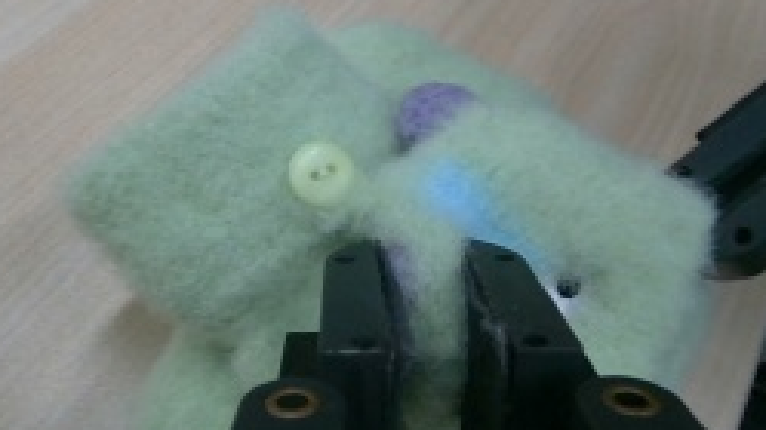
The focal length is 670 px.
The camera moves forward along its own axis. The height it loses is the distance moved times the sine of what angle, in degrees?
56
